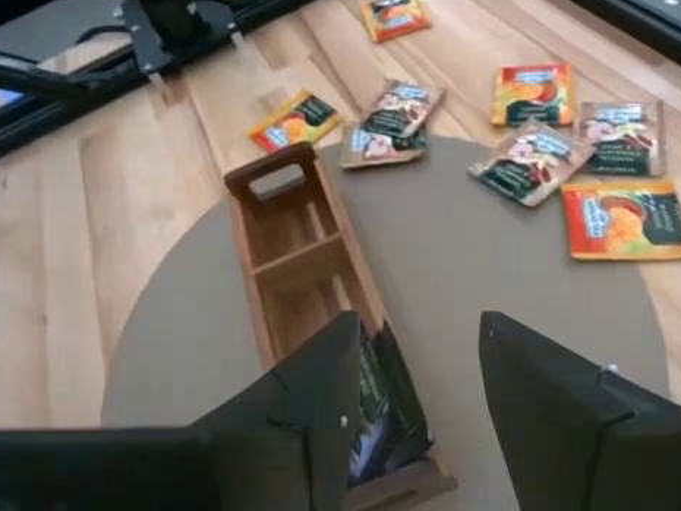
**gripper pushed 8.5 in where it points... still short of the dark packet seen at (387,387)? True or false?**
False.

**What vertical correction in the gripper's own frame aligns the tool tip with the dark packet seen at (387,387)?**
3.3 in down.

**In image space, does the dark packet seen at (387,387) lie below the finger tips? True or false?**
True.

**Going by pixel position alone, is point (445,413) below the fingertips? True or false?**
True.

